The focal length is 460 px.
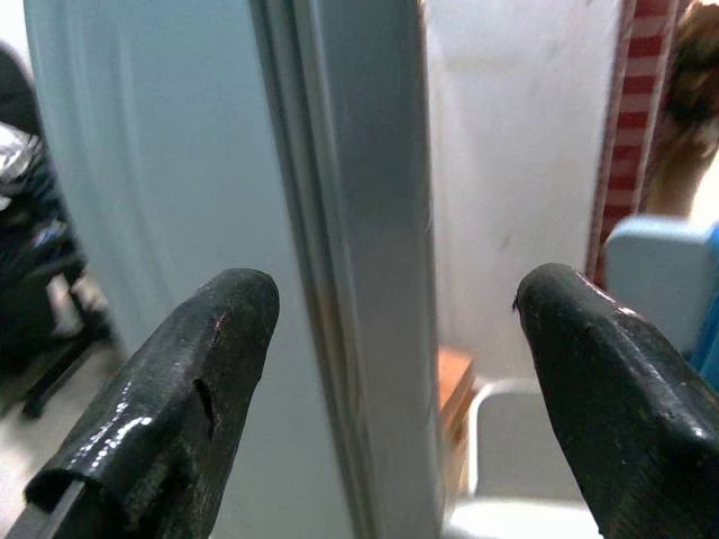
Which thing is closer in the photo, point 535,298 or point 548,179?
point 535,298

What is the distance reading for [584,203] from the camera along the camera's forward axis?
0.784 meters

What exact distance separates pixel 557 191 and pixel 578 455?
80.4 centimetres

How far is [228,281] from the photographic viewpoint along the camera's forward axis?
0.284 feet

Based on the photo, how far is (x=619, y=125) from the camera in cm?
69.7

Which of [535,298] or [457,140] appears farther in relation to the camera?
[457,140]

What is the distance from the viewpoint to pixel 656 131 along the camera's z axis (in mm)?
674

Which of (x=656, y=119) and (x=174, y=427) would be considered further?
(x=656, y=119)

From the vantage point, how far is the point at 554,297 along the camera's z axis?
8.5 centimetres

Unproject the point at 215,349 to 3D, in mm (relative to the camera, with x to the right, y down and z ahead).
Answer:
(-21, 13, 68)

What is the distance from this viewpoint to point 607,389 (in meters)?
0.067

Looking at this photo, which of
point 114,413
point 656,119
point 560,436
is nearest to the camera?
point 114,413

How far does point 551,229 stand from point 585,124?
0.190m

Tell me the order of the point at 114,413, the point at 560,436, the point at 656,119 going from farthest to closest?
1. the point at 656,119
2. the point at 560,436
3. the point at 114,413

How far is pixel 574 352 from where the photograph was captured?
75 mm

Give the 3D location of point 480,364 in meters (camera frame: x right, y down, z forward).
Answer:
(0.276, 0.224, 1.022)

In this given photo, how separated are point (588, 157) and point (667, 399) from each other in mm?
799

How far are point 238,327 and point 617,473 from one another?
6.2 centimetres

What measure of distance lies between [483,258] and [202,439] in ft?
2.908

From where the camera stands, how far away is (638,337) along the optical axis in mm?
66

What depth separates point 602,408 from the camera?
6.8 cm

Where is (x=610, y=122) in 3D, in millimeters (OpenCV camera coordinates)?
(395, -222, 704)

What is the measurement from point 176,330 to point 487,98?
822mm
